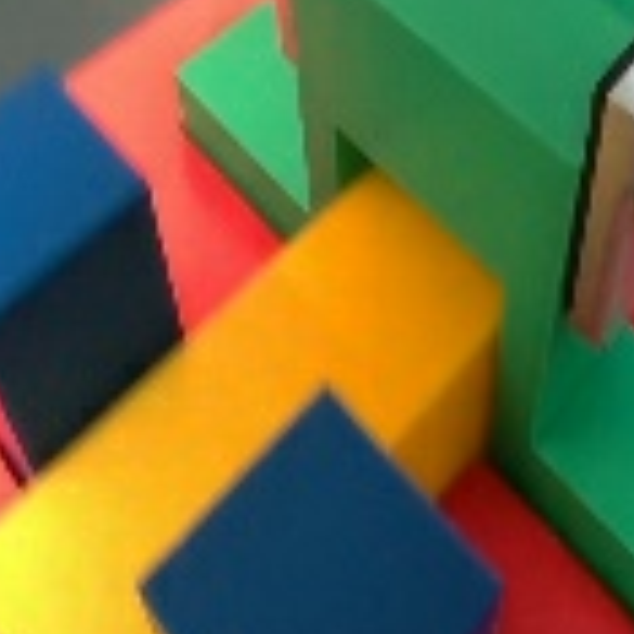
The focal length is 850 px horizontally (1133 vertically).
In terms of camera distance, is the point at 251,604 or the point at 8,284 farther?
the point at 8,284

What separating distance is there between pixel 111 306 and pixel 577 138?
0.245 feet

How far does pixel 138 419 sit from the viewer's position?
14.3cm

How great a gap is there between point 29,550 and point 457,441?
73mm

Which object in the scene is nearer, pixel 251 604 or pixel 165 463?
pixel 251 604

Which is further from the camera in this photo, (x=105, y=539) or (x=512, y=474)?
(x=512, y=474)

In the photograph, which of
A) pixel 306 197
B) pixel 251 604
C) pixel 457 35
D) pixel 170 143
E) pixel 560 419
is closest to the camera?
pixel 251 604

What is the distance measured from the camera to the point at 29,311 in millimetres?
127

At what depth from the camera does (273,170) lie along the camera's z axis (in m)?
0.184

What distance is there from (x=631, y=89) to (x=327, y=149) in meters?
0.074

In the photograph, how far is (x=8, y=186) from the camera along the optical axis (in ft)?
0.435

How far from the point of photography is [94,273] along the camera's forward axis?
0.434 feet

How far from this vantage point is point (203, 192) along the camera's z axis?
0.205 metres

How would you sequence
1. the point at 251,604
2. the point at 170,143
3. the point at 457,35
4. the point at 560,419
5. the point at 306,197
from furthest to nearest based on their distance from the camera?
the point at 170,143 → the point at 306,197 → the point at 560,419 → the point at 457,35 → the point at 251,604

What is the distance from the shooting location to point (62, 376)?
0.139 metres

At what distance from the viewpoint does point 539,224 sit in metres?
0.118

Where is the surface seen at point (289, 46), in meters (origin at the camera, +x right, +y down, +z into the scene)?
(-0.005, -0.037, 0.156)

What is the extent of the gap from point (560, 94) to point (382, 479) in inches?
1.83

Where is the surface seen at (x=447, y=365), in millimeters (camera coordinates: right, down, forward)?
(22, 6, 143)

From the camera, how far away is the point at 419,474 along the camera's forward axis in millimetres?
149

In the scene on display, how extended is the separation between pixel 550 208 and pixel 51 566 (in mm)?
84

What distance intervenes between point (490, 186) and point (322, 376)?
1.52 inches

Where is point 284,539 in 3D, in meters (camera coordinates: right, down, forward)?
(-0.004, 0.019, 0.100)
